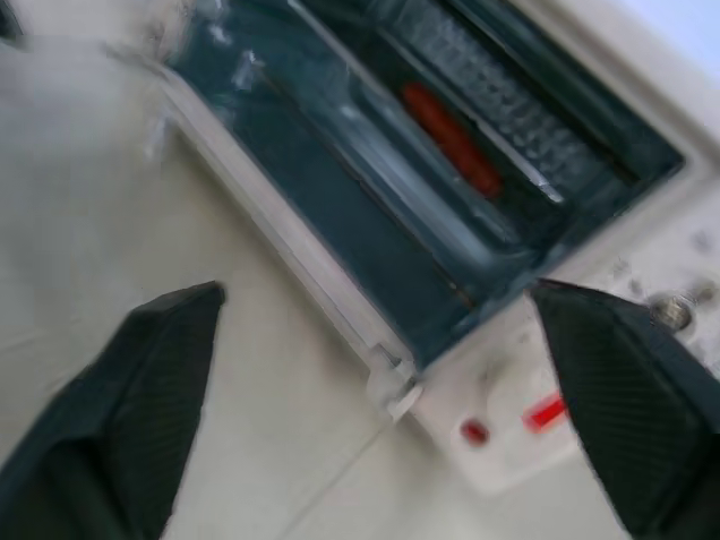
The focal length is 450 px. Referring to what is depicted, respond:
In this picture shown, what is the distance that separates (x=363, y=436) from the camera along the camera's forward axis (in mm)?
245

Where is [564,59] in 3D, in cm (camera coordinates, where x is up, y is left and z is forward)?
(9.0, -8.7, 19.1)

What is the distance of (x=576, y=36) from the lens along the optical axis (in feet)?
0.508

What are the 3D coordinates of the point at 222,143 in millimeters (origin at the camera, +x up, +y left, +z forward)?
(67, 72, 233)

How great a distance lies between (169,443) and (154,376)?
0.013 meters

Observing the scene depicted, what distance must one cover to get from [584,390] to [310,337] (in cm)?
20.3

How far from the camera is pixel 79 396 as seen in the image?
59 mm

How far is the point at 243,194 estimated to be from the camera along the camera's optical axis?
231 millimetres

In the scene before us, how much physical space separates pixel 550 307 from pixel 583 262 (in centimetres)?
9.6

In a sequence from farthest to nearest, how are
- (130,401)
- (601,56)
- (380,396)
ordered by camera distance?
1. (380,396)
2. (601,56)
3. (130,401)

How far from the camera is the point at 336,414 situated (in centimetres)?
24.5

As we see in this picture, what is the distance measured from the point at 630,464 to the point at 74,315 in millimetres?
224

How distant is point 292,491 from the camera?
20.4 cm

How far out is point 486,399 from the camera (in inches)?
8.38

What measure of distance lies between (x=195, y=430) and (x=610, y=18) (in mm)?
171

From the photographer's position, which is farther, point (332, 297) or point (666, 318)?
point (332, 297)

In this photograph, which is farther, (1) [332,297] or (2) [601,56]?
(1) [332,297]

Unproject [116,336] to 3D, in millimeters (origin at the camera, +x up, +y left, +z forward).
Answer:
(-10, 38, 69)

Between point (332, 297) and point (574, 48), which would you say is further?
point (332, 297)

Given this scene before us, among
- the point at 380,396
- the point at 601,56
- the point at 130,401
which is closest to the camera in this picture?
the point at 130,401

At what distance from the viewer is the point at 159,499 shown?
0.068 meters

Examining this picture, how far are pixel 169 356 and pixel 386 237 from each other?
0.207m

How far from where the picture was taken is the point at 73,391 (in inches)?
2.36
